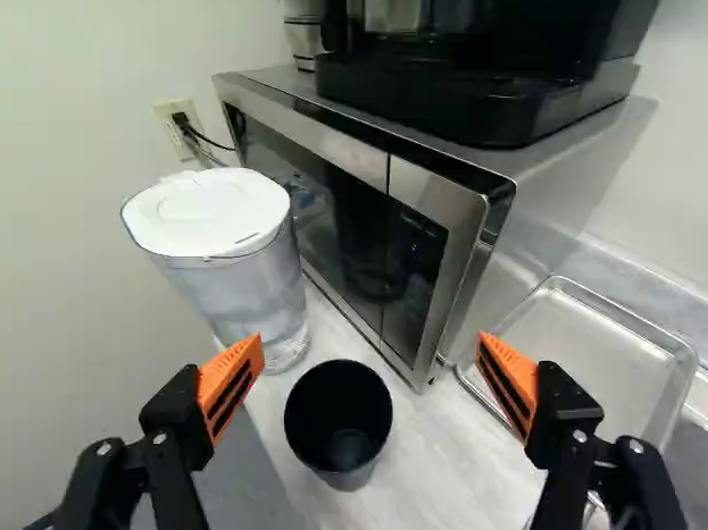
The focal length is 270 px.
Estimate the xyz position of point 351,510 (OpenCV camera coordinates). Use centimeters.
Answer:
(-0.2, 27.6, 28.7)

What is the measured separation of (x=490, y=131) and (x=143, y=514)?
1.504 meters

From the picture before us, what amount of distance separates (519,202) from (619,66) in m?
0.211

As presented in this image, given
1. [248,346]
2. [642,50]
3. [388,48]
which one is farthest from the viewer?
[642,50]

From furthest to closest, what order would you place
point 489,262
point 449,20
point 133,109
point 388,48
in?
point 133,109, point 388,48, point 449,20, point 489,262

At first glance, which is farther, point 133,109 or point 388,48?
point 133,109

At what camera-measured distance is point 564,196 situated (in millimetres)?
246

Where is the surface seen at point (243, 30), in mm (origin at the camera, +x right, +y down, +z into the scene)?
(-211, -452, 540)

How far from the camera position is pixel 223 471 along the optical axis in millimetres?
999

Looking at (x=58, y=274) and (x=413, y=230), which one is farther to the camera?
(x=58, y=274)

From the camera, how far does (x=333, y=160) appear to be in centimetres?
26.9

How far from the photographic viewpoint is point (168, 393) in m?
0.111

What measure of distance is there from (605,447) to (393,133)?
234mm

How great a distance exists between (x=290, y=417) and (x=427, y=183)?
214 millimetres

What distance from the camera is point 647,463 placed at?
0.082 m

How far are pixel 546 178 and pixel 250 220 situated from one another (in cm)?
24.5

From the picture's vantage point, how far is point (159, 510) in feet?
0.261

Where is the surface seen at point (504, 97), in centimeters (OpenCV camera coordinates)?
(10.1, -11.3, 17.9)

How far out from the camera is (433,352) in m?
0.278

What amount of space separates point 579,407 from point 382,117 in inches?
10.20

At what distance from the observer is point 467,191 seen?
6.39 inches

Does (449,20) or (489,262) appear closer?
(489,262)

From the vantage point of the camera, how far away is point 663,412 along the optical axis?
321 mm
